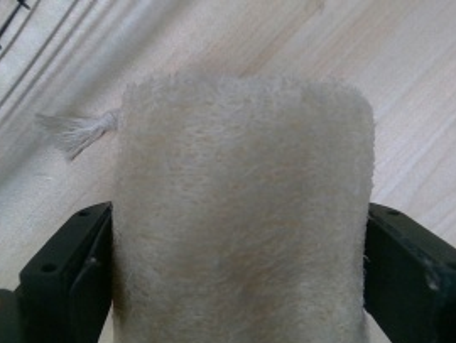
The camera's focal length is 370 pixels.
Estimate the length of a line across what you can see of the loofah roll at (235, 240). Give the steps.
Physical span: about 5.3 cm
Opposite edges: (115, 240), (362, 240)
Span in pixels = 362 - 115 = 247 px
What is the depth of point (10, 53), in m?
0.102
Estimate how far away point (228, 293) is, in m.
0.070
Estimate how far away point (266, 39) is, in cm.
11.2
